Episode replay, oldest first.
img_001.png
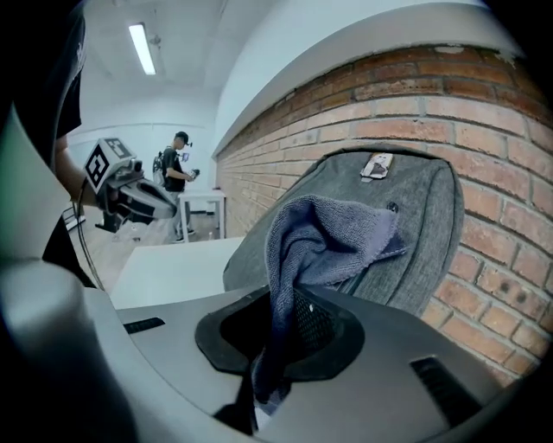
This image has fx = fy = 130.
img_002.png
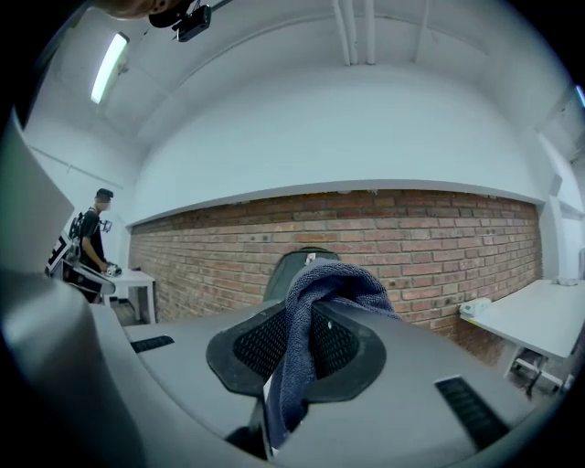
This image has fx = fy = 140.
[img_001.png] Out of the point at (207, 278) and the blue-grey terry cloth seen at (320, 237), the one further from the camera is the point at (207, 278).
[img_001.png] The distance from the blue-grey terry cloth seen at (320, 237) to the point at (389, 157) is 206 millimeters.
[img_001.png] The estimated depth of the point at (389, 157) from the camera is 175 millimeters.
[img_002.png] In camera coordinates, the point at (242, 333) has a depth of 53 millimeters.
